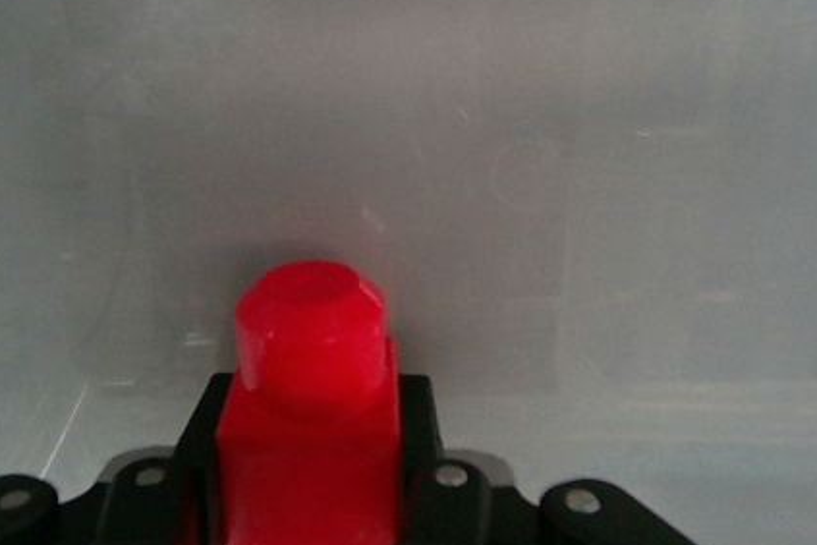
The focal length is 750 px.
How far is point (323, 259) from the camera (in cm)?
14.6
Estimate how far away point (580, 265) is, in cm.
14.5
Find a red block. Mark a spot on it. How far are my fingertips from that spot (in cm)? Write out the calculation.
Where the fingertips would meet: pixel (318, 448), depth ≈ 16.4 cm
Red block: pixel (309, 437), depth ≈ 12.4 cm
Forward = object depth - fingertip depth = 12.4 - 16.4 = -4.0 cm
Right of the fingertips ≈ 0.1 cm
Down from the fingertips ≈ -1.7 cm
Total distance = √(forward² + right² + down²) = √((-4.0)² + 0.1² + (-1.7)²) = 4.3 cm
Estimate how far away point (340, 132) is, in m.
0.138
